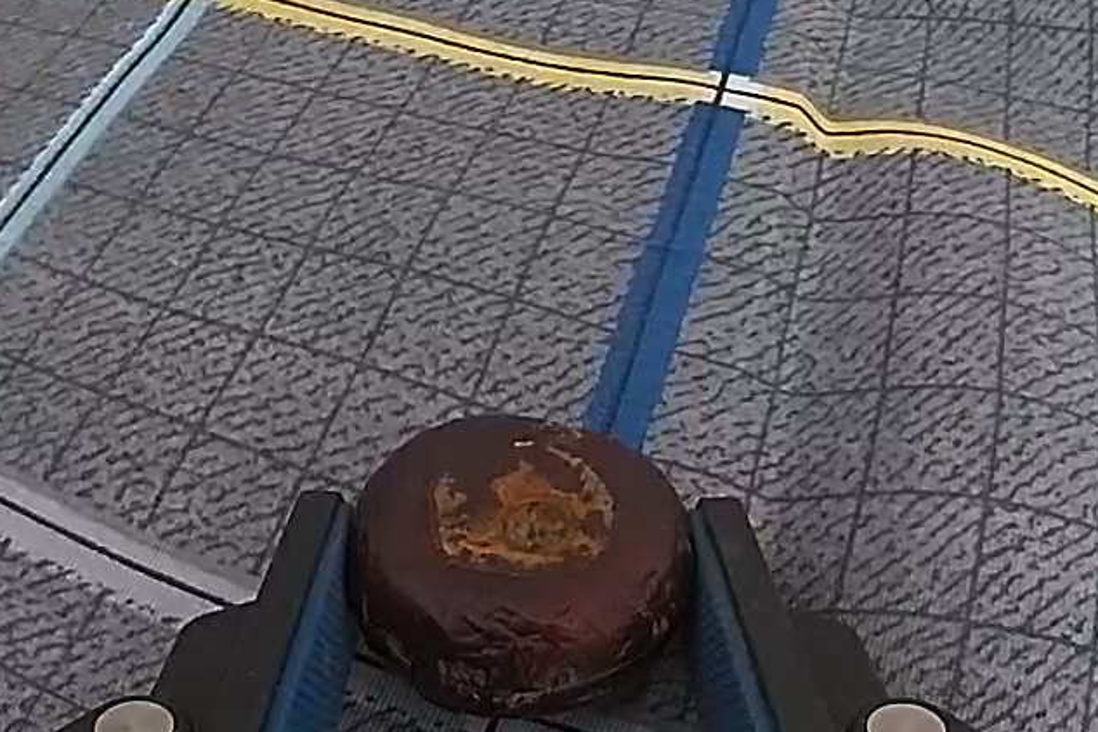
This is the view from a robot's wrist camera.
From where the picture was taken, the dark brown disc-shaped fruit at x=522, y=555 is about 0.106m away.
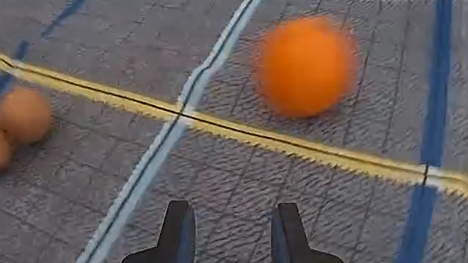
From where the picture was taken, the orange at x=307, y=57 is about 0.164m away.
